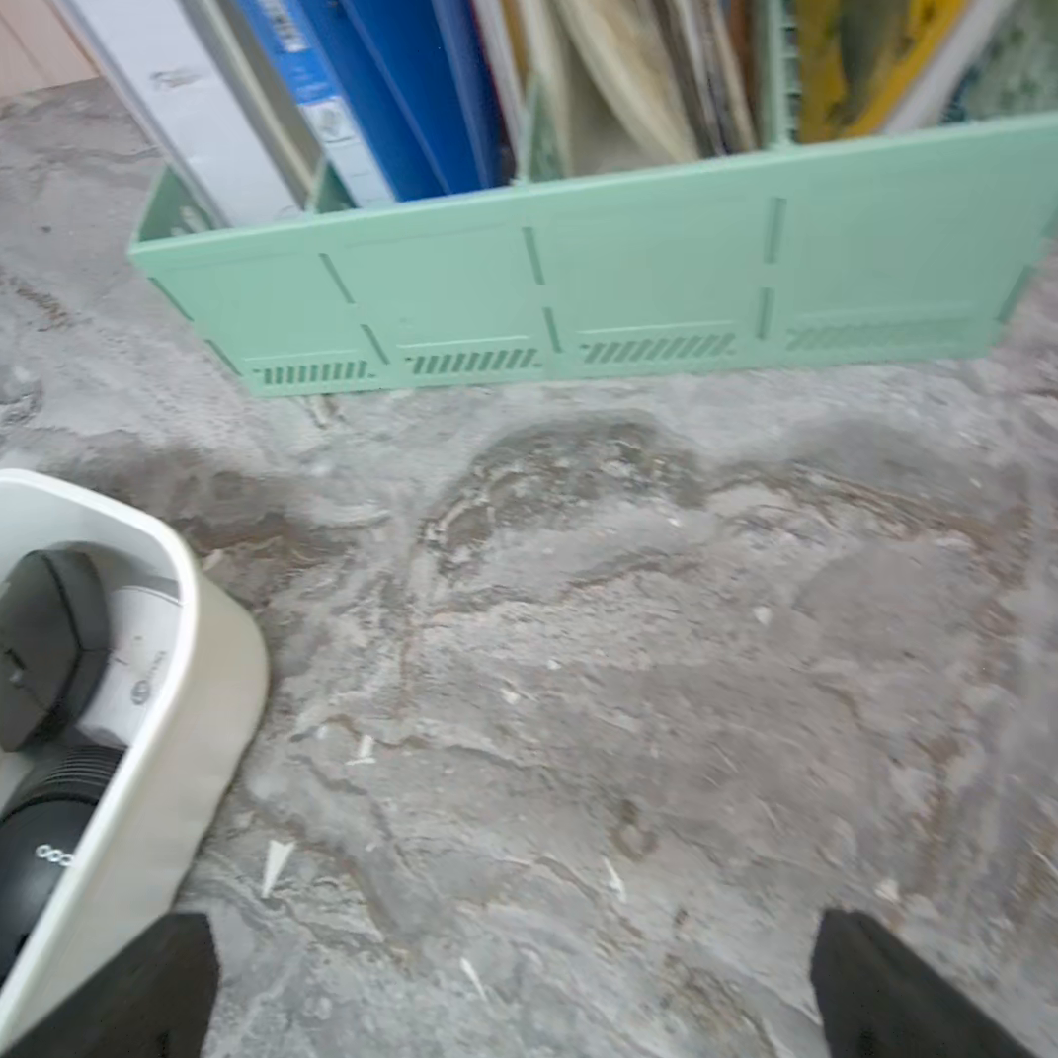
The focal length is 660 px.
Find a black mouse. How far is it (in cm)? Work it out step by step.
Location: (46, 615)
Endpoints: (43, 550), (43, 739)
Span in the image = 739 - 550 = 189 px
Real span ≈ 7.3 cm
Distance = focal length × real span / span in the image = 660 × 7.3 / 189 = 25.5 cm
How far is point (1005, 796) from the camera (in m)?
0.20
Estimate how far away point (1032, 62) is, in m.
0.21
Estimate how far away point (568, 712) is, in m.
0.24
